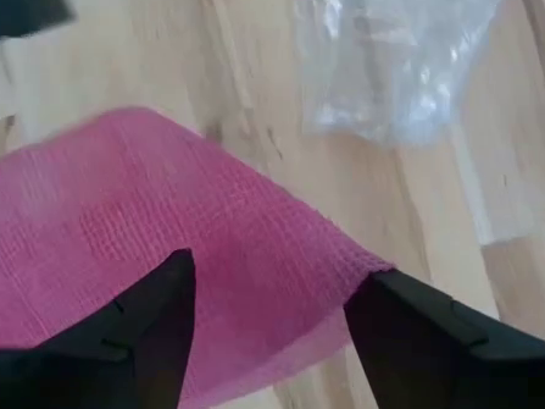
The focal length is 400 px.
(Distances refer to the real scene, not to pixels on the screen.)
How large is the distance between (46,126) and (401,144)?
0.883 ft

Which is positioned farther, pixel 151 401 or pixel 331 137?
pixel 331 137

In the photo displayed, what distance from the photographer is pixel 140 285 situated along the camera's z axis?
78 mm

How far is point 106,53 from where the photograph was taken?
0.293m

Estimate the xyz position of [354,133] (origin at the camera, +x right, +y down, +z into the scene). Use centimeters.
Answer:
(5.9, -5.2, 29.6)

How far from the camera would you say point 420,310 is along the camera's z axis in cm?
7.3

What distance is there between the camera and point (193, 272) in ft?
0.308

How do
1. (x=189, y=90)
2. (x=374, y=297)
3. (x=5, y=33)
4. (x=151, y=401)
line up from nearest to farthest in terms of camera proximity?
(x=151, y=401)
(x=374, y=297)
(x=5, y=33)
(x=189, y=90)

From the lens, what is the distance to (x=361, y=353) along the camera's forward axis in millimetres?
94

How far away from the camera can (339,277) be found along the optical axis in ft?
0.342

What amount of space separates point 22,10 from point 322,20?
229mm

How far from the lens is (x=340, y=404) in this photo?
292 mm

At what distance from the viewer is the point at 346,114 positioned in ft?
0.969

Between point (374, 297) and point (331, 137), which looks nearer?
point (374, 297)

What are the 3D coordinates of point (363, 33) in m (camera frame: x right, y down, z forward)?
(0.066, -0.124, 0.294)

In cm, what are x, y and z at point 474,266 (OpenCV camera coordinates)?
(14.4, 4.5, 29.6)

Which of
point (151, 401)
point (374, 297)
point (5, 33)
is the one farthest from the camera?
point (5, 33)

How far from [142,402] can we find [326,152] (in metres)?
0.252

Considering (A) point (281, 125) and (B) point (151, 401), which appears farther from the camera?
(A) point (281, 125)

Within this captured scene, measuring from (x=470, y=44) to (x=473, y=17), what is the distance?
0.019 metres

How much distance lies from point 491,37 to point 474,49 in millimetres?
15

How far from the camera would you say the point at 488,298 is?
296mm

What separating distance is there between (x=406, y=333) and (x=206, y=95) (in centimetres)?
25.4
